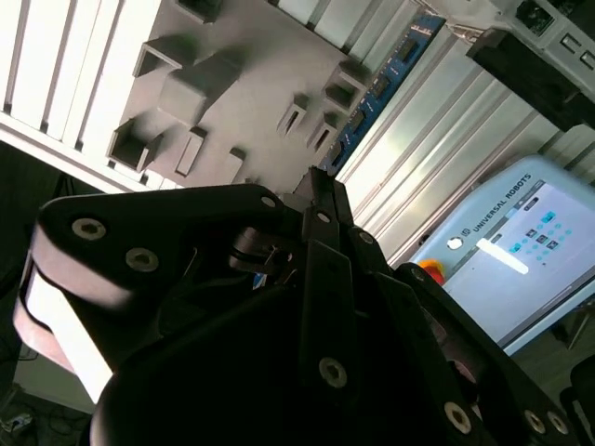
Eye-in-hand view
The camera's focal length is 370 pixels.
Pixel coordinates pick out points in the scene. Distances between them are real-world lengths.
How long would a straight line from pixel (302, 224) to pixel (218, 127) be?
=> I'd say 11.9 inches.
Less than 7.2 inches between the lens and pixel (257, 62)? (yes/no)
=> no
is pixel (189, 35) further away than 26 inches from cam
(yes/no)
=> no
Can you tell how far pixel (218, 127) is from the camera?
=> About 15.4 inches.
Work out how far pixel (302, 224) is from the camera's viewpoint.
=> 4.7 inches or so.
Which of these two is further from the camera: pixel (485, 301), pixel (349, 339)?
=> The more distant is pixel (485, 301).
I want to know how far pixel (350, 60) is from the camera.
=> The camera is 13.8 inches from pixel (350, 60).
